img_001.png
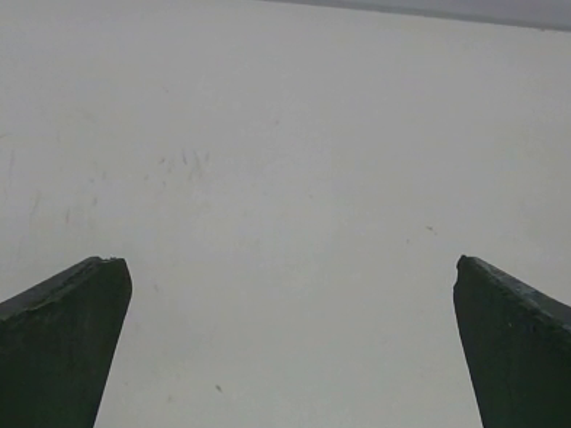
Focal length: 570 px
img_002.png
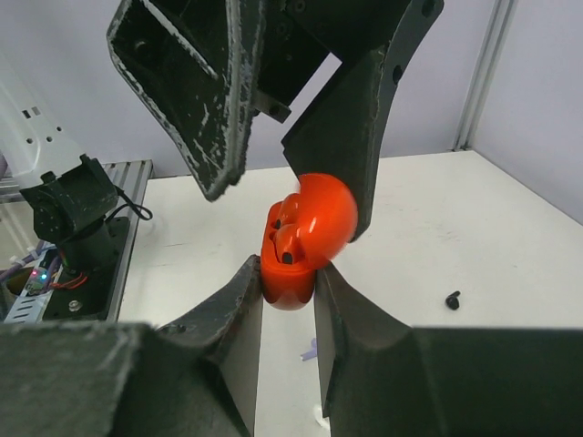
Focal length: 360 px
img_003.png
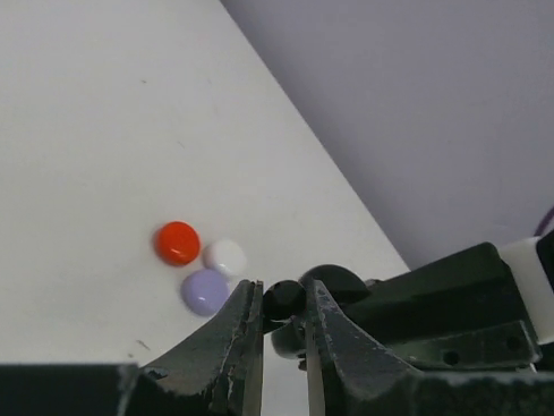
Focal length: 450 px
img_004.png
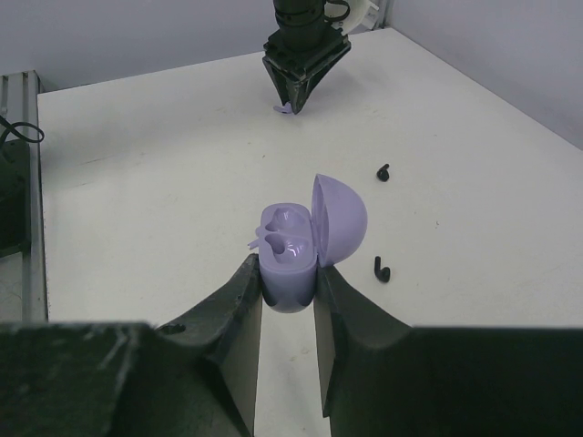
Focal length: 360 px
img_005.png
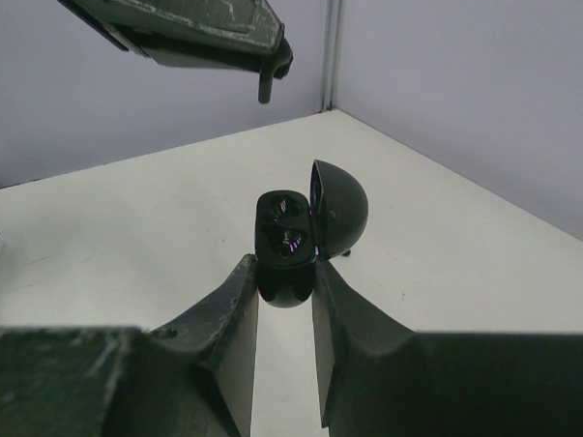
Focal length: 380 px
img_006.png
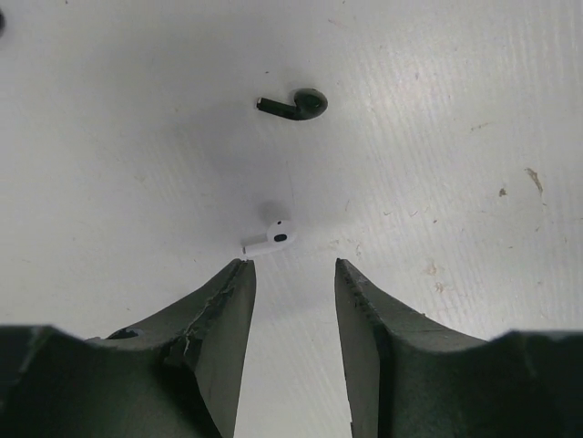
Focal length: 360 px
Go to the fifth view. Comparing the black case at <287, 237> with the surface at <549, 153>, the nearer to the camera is the black case at <287, 237>.
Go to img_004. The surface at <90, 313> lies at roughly 329 mm from the camera.
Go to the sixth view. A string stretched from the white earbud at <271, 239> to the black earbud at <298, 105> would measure 71 mm.
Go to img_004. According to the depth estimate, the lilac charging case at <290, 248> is 131 mm from the camera.
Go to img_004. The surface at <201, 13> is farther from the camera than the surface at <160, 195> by 238 mm.
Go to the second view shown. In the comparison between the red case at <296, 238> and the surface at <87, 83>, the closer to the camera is the red case at <296, 238>.
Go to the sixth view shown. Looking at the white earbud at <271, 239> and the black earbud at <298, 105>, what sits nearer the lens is the black earbud.
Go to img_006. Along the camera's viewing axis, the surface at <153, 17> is 158 mm out.
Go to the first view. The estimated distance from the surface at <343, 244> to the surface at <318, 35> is 259 mm.
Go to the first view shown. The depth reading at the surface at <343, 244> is 495 mm.
